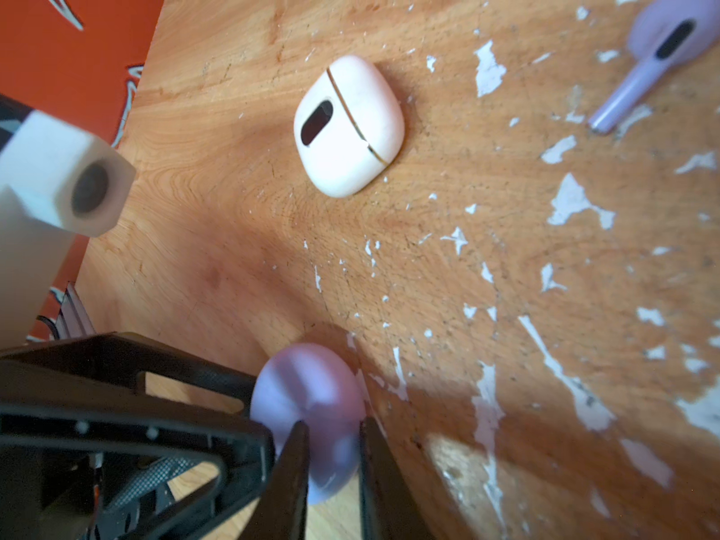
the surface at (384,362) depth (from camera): 11 centimeters
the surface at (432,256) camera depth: 11 centimeters
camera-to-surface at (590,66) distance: 9 centimeters
